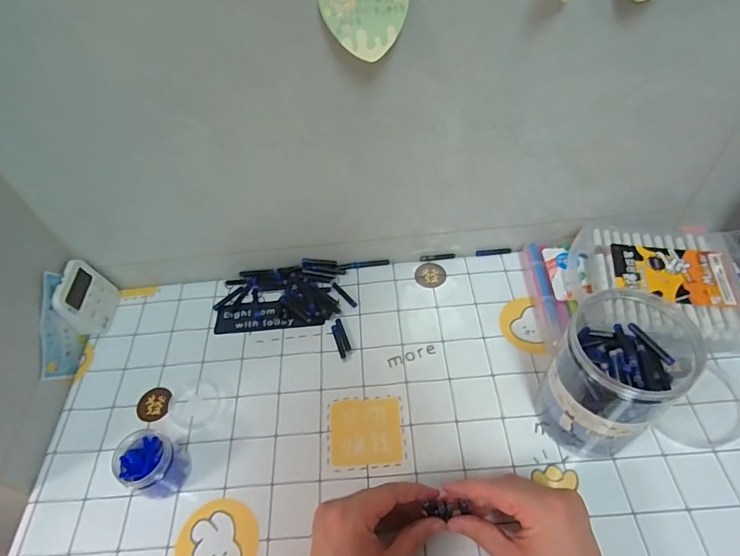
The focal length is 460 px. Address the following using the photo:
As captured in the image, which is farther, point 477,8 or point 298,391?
point 298,391

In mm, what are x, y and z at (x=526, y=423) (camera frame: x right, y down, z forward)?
(165, 153, 482)

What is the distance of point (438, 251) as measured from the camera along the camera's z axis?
63.1 cm

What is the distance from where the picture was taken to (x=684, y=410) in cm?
48.3

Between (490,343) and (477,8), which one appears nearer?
(477,8)

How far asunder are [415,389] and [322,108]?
31.5 centimetres

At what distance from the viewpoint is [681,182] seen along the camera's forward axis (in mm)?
558

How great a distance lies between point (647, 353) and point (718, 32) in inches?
11.80

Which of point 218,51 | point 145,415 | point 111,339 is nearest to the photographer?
point 218,51

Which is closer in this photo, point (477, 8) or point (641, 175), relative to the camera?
point (477, 8)

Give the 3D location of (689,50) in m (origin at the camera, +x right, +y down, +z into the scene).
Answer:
(0.301, -0.214, 0.431)

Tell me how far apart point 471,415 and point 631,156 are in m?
0.347

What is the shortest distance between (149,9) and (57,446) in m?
0.454

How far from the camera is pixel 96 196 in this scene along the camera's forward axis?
1.750ft

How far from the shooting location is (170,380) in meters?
0.544

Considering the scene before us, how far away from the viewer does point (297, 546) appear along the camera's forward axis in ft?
1.397

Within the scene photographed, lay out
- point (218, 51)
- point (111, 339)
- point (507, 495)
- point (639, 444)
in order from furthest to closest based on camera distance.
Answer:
point (111, 339)
point (639, 444)
point (218, 51)
point (507, 495)

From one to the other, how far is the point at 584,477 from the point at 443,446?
0.449ft

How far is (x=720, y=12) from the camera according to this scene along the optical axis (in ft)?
1.315

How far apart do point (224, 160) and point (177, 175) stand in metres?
0.058

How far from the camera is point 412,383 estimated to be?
1.701ft

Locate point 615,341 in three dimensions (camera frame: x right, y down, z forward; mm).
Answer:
(234, 61, 437)

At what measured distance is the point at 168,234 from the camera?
1.910 ft
